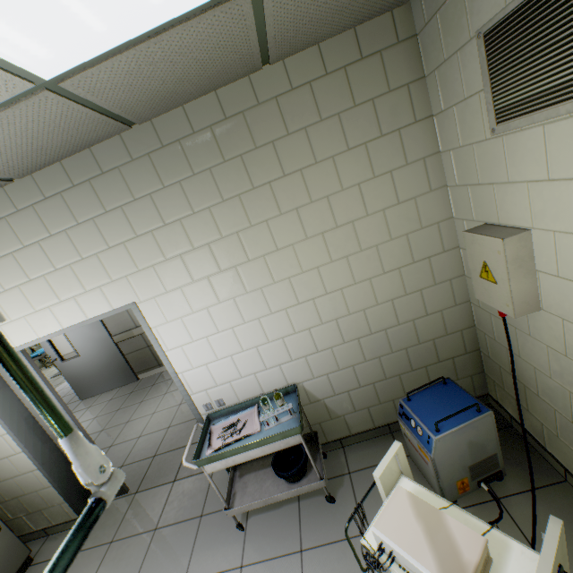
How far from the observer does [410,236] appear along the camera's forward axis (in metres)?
2.29

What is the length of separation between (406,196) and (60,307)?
299cm

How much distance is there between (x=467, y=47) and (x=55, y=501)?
5270 millimetres

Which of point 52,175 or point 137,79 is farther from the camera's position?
point 52,175

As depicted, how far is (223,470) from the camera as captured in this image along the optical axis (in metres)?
3.19

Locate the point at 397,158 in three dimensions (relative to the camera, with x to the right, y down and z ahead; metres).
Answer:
(0.82, -0.94, 2.11)

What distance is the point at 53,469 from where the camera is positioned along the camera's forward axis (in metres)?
3.05

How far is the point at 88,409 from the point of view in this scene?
5.91m

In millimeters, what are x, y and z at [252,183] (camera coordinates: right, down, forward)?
(-253, -778, 2156)

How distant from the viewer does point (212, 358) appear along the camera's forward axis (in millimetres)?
2605

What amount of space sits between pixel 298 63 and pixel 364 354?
2320mm

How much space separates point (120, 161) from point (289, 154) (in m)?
1.24

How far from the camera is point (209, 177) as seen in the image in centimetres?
214

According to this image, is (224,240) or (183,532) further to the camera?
(183,532)

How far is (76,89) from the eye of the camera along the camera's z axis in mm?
1376

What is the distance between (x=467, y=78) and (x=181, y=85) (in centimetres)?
165

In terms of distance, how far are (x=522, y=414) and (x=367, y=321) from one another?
140 cm

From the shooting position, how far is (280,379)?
2.68m

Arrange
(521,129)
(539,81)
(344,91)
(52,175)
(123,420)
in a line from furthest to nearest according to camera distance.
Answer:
(123,420), (52,175), (344,91), (521,129), (539,81)

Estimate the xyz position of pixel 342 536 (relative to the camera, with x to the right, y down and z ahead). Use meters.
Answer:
(0.43, 1.91, 2.19)

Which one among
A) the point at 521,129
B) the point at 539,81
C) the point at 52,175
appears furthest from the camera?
the point at 52,175

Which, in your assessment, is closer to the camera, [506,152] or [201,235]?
[506,152]

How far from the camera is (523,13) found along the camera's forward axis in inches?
45.9
